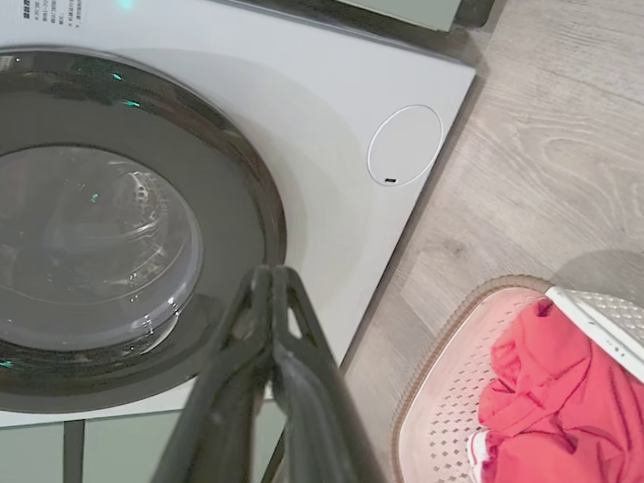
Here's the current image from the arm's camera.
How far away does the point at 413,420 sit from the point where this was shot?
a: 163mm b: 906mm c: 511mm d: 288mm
c: 511mm
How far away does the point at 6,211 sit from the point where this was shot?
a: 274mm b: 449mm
b: 449mm
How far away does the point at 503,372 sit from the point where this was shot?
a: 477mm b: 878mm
a: 477mm
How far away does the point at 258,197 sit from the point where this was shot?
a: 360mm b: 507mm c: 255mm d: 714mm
b: 507mm
